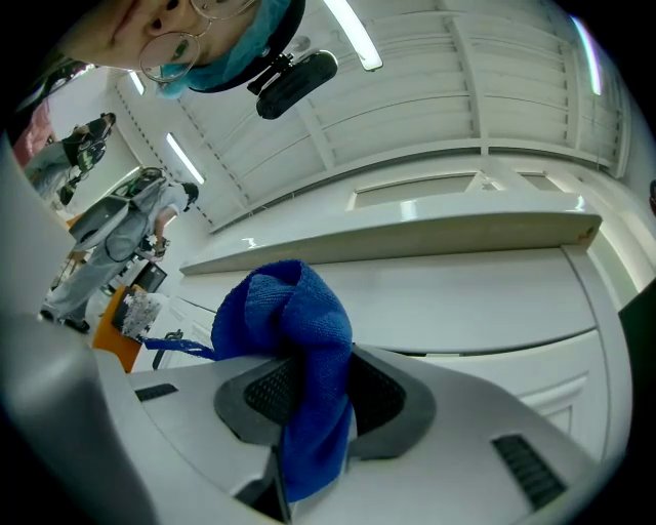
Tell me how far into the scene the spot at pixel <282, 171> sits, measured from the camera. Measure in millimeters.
Looks like 2181 millimeters.
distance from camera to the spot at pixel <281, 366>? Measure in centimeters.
Looks like 7.2 centimeters.
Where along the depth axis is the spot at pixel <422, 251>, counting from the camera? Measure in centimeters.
About 14.2 centimeters from the camera.
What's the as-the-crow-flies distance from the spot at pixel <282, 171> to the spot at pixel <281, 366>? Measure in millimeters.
2728 millimeters or so.
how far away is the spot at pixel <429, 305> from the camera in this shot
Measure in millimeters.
115 millimeters, roughly.
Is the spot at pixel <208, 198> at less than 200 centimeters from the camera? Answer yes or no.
No.
